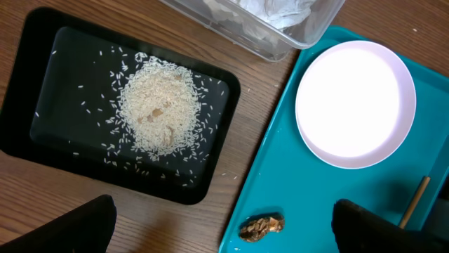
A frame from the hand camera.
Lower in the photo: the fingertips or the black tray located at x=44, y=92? In the photo, the fingertips appear lower than the black tray located at x=44, y=92.
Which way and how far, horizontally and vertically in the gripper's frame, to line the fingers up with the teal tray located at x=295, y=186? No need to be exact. In the gripper's own frame, pointing the fingers straight at the teal tray located at x=295, y=186 calls for a shift of 11 cm to the right and 17 cm down.
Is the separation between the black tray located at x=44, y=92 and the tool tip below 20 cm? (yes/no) No.
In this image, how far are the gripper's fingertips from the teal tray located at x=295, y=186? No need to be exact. About 29 cm from the teal tray located at x=295, y=186.
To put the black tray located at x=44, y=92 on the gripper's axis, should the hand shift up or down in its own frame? In the gripper frame, the vertical direction toward the black tray located at x=44, y=92 is down.
